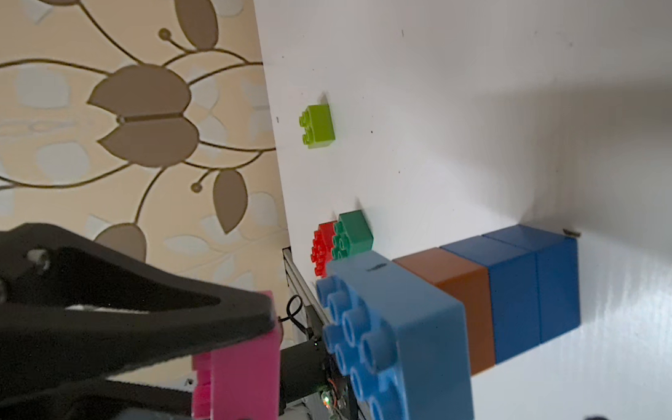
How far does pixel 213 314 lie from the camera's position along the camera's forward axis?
5.34 inches

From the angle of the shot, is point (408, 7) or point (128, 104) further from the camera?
point (128, 104)

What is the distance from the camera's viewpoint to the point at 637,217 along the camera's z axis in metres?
0.102

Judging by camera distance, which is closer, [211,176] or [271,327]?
[271,327]

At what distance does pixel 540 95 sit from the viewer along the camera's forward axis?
5.02 inches

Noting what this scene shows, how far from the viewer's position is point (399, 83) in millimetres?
217

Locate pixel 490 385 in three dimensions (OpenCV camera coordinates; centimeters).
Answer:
(7.4, 7.8, 18.6)

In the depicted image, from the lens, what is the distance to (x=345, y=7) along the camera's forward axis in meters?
0.267

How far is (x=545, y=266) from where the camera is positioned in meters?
0.121

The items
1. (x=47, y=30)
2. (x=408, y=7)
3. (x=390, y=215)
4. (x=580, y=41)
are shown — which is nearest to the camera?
(x=580, y=41)

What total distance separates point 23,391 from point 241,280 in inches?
32.70

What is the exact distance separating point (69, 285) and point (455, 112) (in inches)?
6.06

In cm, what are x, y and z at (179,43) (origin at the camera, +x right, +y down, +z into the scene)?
(-26.3, -27.1, 78.7)

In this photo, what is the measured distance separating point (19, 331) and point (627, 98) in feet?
0.527

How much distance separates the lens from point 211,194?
863 mm

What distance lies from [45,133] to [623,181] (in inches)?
33.99

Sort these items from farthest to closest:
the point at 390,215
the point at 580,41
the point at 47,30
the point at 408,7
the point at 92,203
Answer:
the point at 92,203 → the point at 47,30 → the point at 390,215 → the point at 408,7 → the point at 580,41

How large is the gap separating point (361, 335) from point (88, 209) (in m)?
0.823

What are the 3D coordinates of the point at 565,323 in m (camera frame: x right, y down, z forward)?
(0.077, 0.036, 0.126)

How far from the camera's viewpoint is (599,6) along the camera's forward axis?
102 millimetres

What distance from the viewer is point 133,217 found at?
2.740ft

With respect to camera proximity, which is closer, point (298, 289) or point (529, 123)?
point (529, 123)

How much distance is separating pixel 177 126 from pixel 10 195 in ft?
0.886
